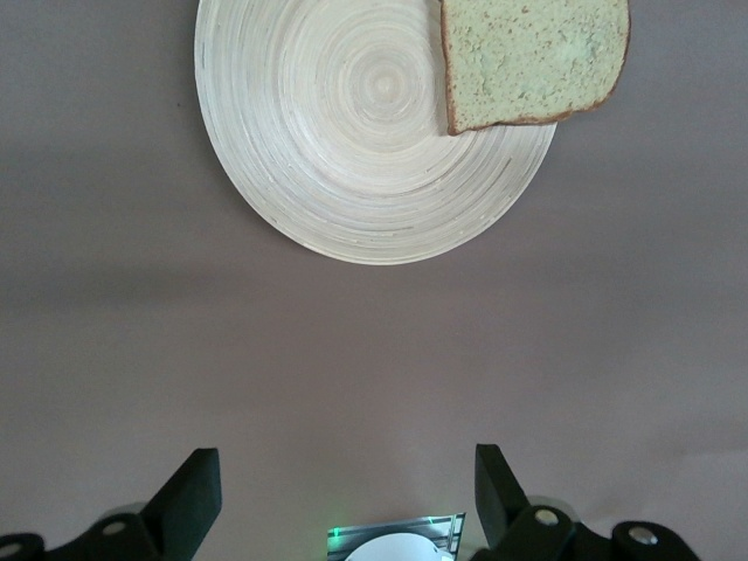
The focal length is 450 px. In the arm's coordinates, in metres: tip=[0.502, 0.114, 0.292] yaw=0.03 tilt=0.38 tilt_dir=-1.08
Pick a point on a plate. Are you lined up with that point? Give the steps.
Plate: pixel (320, 92)
Where the gripper would land: (311, 234)
Error right in the picture ≈ 0.016 m
Error up in the picture ≈ 0.115 m
Picture right, in the arm's axes = (cos(yaw), sin(yaw)) = (cos(0.03), sin(0.03)) = (1.000, 0.030)
Picture up, in the arm's axes = (-sin(yaw), cos(yaw)) = (-0.030, 1.000)
Move = error right × picture right + error up × picture up = 0.016 × (1.000, 0.030) + 0.115 × (-0.030, 1.000) = (0.013, 0.115) m
New position = tip + move = (0.502, 0.114) + (0.013, 0.115) = (0.515, 0.229) m
Length of the move = √(0.013² + 0.115²) = 0.116 m
Lined up (within 0.02 m)? 0.116 ≥ 0.02, so no
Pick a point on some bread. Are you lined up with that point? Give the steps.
Bread: pixel (528, 61)
Where the gripper would land: (311, 234)
Error right in the picture ≈ 0.181 m
Error up in the picture ≈ 0.136 m
Picture right, in the arm's axes = (cos(yaw), sin(yaw)) = (cos(0.03), sin(0.03)) = (1.000, 0.030)
Picture up, in the arm's axes = (-sin(yaw), cos(yaw)) = (-0.030, 1.000)
Move = error right × picture right + error up × picture up = 0.181 × (1.000, 0.030) + 0.136 × (-0.030, 1.000) = (0.177, 0.141) m
New position = tip + move = (0.502, 0.114) + (0.177, 0.141) = (0.679, 0.255) m
Length of the move = √(0.177² + 0.141²) = 0.226 m
Lined up (within 0.02 m)? 0.226 ≥ 0.02, so no
